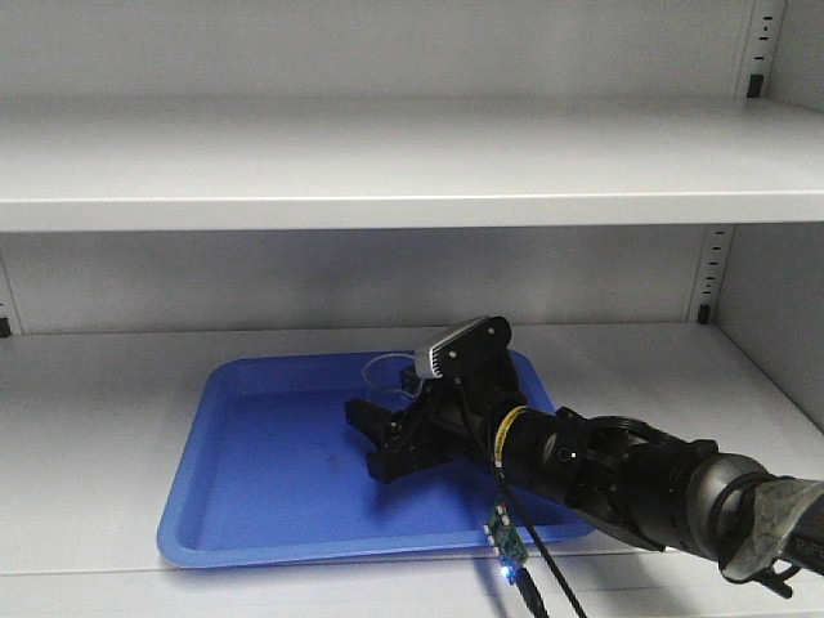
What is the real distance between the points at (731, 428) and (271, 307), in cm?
52.9
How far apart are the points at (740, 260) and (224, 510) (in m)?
0.626
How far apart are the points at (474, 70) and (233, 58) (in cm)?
25.6
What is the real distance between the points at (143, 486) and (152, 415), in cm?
10.8
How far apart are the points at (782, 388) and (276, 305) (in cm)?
58.0
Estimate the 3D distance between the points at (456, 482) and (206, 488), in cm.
20.9
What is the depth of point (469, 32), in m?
0.668
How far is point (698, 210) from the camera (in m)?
0.374
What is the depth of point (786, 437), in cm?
60.6
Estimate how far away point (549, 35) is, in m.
0.674
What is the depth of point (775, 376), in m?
0.683
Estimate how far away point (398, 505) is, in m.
0.523
